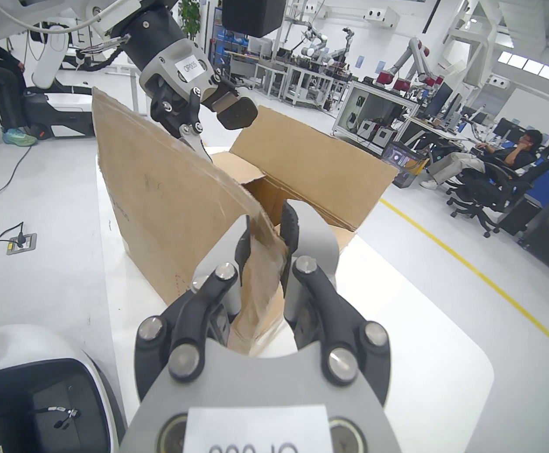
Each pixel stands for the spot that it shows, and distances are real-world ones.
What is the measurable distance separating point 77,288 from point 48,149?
4.461 ft

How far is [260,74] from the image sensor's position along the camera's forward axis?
4.94 m

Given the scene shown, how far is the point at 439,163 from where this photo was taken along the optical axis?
2796 mm

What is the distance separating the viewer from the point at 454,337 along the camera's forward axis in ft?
1.41

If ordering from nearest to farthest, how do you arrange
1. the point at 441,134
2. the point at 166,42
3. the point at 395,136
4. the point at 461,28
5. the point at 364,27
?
the point at 166,42, the point at 441,134, the point at 395,136, the point at 461,28, the point at 364,27

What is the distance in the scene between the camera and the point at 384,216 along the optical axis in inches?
77.70

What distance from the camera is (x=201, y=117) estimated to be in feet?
8.80

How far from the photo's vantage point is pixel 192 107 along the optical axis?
0.629 feet

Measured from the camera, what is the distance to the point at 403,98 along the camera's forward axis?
2789 mm

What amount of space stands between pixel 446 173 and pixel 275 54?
465.0 centimetres

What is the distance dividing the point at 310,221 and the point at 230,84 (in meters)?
0.22

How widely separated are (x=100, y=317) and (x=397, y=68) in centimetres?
439.3

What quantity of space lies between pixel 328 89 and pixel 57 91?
200.08 inches

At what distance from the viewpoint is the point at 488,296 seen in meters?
1.53

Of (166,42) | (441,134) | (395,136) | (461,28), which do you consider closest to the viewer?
(166,42)

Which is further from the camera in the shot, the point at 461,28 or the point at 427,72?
the point at 461,28

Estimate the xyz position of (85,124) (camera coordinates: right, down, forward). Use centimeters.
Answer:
(-157.9, -84.2, 158.6)

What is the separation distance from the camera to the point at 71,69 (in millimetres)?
2911

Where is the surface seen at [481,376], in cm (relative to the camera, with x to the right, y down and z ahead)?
(39.6, 28.7, 37.6)

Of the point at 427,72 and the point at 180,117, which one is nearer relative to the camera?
the point at 180,117

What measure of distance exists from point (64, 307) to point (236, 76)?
579.7cm

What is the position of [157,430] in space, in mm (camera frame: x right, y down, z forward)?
(-28, 48, 47)

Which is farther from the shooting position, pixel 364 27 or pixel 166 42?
pixel 364 27
